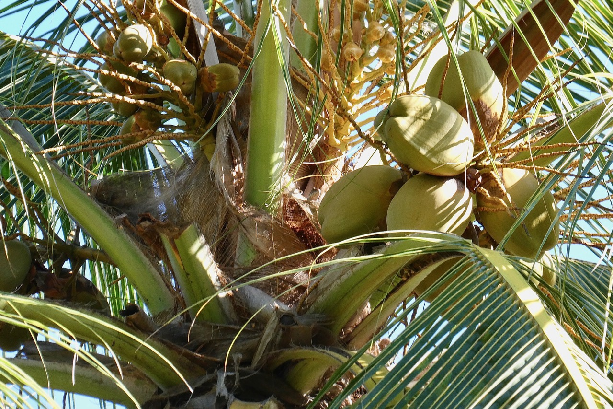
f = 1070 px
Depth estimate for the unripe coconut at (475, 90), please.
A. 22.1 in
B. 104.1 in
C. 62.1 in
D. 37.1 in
B. 104.1 in
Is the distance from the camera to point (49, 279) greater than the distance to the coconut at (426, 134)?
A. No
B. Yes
B. Yes
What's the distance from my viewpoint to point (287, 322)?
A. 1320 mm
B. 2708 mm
B. 2708 mm
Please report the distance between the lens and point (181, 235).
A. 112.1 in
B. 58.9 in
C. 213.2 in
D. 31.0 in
A. 112.1 in
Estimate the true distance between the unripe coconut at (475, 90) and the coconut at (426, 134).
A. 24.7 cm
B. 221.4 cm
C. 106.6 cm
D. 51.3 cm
A. 24.7 cm
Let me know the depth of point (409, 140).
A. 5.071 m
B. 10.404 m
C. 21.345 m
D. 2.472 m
D. 2.472 m
